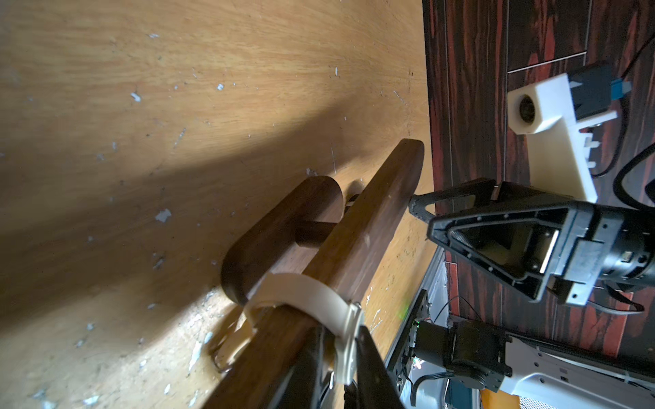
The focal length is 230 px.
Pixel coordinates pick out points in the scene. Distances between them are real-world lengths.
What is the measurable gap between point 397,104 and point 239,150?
0.31 metres

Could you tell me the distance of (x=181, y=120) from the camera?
5.16 inches

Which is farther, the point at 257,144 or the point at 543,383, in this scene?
the point at 543,383

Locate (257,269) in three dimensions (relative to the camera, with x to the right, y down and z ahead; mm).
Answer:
(-53, 39, 154)

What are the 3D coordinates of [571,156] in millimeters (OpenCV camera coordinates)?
(158, -32, 153)

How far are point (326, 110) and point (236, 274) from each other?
6.70 inches

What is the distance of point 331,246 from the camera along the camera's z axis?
0.12 metres

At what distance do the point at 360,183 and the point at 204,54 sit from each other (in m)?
0.20

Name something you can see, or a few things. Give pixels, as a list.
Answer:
- white watch (308, 294)

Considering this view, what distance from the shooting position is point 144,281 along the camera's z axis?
0.12m

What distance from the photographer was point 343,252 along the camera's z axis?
0.12m

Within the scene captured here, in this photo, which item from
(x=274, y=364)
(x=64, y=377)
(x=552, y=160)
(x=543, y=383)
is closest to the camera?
(x=274, y=364)

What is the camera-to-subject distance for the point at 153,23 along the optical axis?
0.12m

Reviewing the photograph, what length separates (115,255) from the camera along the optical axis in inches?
4.34

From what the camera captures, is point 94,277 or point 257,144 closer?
point 94,277

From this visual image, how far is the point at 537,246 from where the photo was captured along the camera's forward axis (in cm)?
15.0

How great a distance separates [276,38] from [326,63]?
6.3 centimetres

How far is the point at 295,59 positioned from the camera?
19.9 cm
